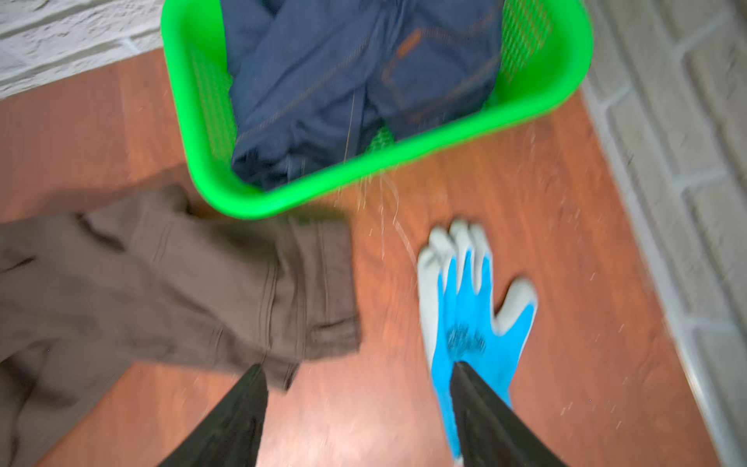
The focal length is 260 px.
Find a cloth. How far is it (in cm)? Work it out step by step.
Location: (335, 67)
Edges: (230, 94), (489, 94)
Size in the image = 489 - 230 = 259 px
Physical size: about 28.9 cm
Depth = focal length * physical size / size in the image = 260 * 28.9 / 259 = 29.0 cm
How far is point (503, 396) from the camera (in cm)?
26.9
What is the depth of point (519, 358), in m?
0.285
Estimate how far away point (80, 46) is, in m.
0.356
